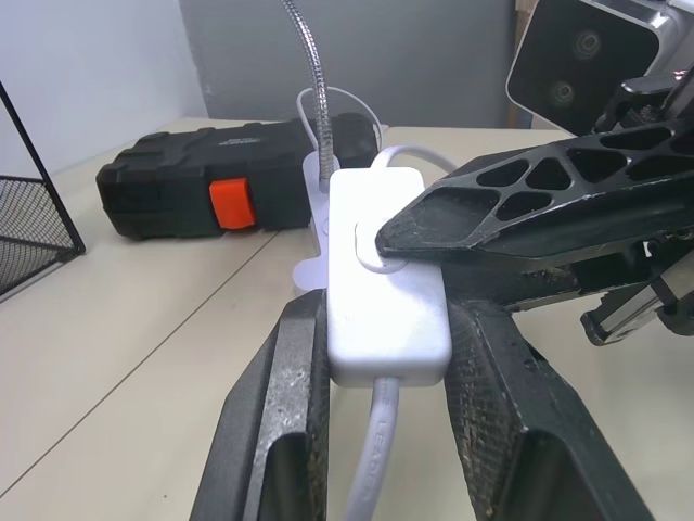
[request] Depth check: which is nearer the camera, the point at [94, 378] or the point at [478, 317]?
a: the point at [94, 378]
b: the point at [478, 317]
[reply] b
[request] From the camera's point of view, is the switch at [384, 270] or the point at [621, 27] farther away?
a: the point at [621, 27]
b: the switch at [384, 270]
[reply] a
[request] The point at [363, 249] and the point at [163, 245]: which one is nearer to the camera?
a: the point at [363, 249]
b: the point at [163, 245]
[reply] a
